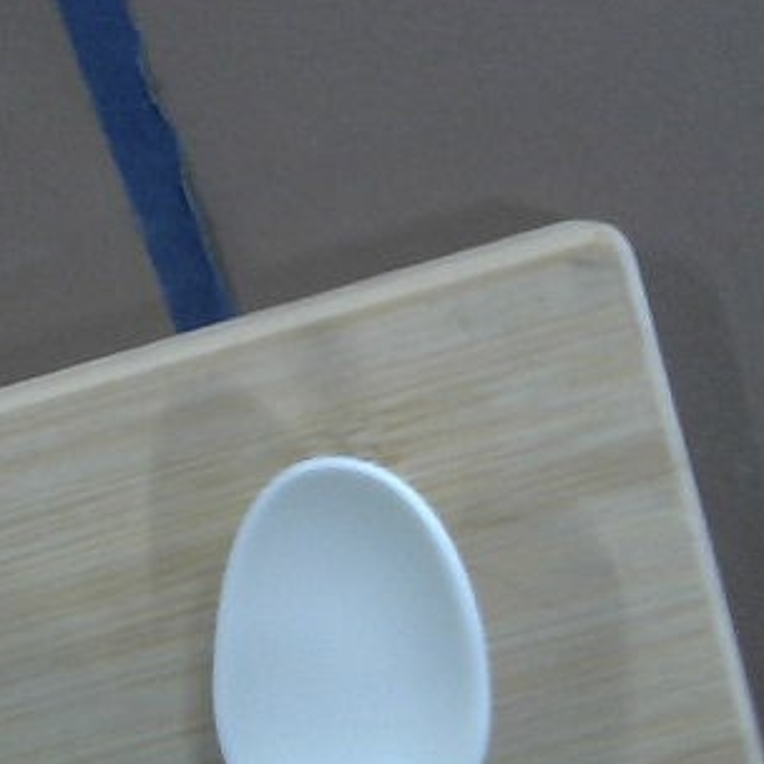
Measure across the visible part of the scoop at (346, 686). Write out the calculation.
Physical span ≈ 3.3 cm
Opposite edges: (214, 686), (488, 686)
Span in the image = 488 - 214 = 274 px
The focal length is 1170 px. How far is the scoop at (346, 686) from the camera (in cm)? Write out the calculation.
Depth = focal length * physical span / span in the image = 1170 * 3.3 / 274 = 14.1 cm
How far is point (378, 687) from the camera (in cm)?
14.1
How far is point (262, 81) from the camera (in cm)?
16.7
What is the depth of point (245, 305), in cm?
17.0
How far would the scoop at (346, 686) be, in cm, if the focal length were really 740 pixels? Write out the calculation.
Depth = focal length * physical span / span in the image = 740 * 3.3 / 274 = 8.9 cm
